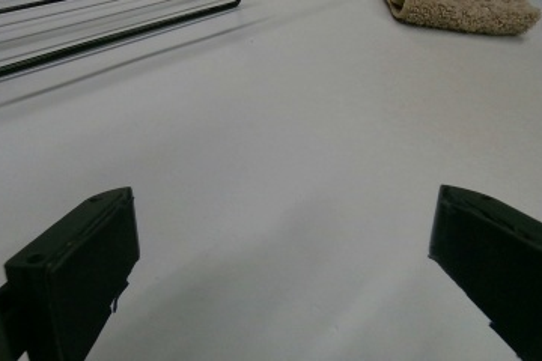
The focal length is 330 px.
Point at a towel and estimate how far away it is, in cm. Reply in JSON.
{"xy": [465, 14], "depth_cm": 27.5}
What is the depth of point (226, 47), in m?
0.229
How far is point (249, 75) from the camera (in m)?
0.213
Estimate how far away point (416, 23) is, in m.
0.283
